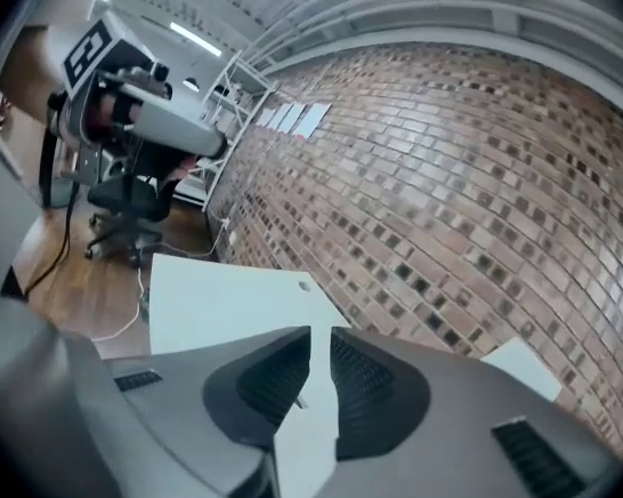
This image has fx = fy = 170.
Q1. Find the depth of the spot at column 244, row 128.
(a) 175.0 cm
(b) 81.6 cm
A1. a

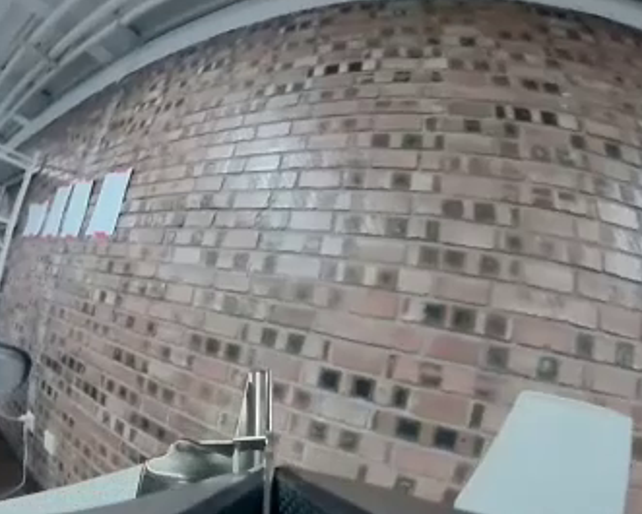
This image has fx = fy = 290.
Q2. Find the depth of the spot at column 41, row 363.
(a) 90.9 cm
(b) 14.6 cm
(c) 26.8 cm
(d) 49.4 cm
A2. a

